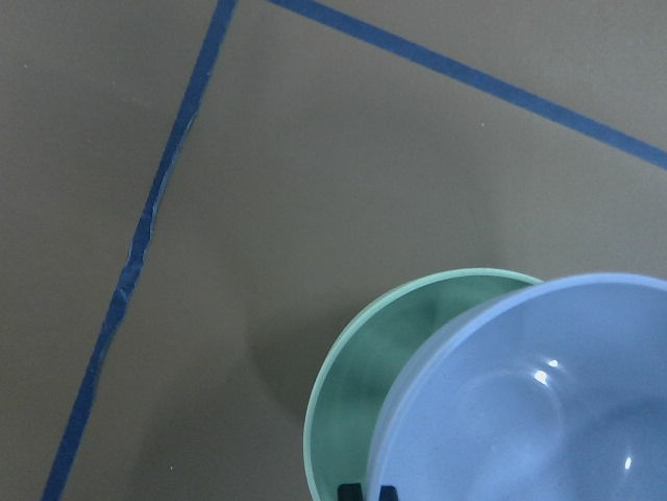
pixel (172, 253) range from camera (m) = 0.258
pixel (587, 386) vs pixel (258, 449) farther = pixel (258, 449)
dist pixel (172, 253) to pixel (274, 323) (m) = 0.066
